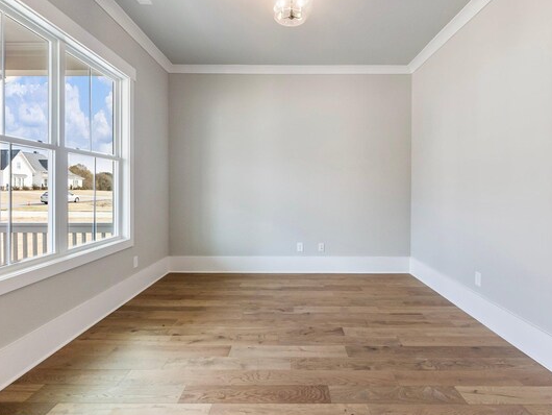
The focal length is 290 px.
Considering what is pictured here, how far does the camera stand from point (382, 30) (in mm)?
2897

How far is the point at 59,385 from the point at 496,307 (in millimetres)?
3111

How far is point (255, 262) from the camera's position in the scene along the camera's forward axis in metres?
4.06

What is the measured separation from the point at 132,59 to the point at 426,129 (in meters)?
3.44

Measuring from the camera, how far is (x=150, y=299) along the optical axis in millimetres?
3127

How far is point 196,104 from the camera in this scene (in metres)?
3.96

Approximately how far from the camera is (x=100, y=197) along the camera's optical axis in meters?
2.82

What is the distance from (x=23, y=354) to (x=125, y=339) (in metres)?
0.59

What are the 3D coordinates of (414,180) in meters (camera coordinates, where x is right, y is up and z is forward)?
(1.89, 0.37, 3.82)

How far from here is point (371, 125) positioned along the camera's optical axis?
153 inches

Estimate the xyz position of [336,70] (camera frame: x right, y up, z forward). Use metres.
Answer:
(0.84, 1.88, 3.80)

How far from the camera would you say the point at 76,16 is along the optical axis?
7.26ft

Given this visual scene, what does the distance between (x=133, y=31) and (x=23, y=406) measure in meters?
3.13

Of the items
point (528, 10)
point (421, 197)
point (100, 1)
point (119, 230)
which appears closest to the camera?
point (528, 10)

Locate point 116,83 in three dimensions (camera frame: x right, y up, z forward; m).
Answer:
(-1.62, 1.27, 2.96)

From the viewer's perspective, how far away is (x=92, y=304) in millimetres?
2541

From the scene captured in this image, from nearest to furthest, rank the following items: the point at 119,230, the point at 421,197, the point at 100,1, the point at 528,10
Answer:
the point at 528,10 < the point at 100,1 < the point at 119,230 < the point at 421,197

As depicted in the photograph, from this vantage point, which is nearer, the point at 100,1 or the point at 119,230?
the point at 100,1

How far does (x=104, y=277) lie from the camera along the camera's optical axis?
2.72 metres

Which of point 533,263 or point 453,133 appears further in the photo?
point 453,133

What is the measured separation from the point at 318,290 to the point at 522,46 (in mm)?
2851

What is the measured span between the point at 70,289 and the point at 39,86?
1.48 metres

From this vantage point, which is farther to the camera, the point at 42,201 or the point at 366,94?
the point at 366,94
